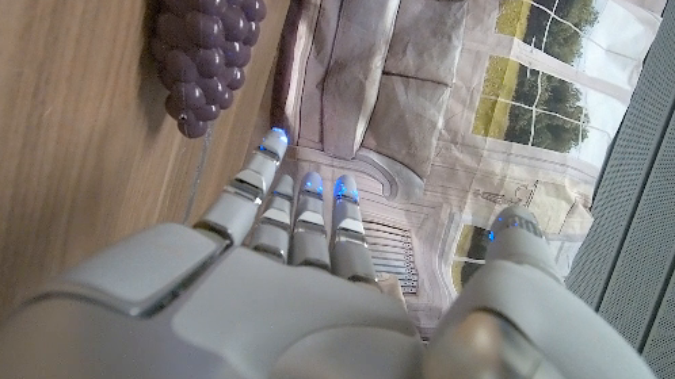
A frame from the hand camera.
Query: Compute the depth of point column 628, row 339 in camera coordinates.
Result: 45 inches
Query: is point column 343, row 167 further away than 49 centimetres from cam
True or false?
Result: True
